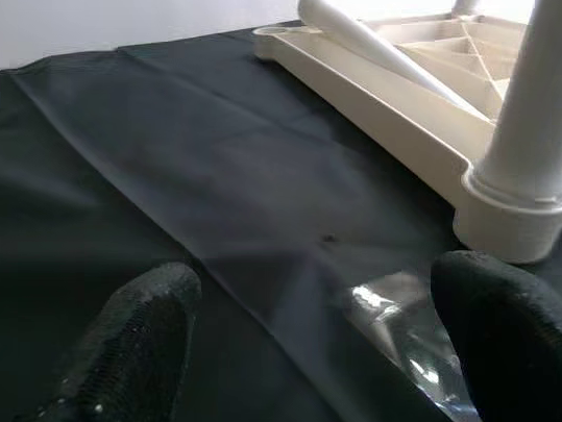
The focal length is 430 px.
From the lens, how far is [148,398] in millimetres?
70

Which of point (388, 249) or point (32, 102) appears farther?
point (32, 102)

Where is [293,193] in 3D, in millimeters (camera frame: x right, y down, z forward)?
(8, -12, 285)

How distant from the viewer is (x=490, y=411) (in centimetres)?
7.6

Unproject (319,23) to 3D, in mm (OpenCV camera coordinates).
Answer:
(45, -220, 504)

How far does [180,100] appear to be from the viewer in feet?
1.462

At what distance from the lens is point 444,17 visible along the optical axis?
61.1 centimetres

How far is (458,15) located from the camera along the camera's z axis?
1.980 ft

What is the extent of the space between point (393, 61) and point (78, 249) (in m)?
0.311

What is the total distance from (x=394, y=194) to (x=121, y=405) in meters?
0.247

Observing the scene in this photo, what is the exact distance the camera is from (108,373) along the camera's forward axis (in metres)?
0.062

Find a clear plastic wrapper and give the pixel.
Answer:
[411,340]

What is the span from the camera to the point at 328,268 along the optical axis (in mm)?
221

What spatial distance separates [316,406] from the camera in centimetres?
15.5

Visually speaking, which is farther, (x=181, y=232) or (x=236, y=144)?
(x=236, y=144)

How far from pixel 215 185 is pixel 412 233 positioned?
0.440ft

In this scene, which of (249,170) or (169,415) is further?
(249,170)

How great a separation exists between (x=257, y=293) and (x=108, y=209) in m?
0.124
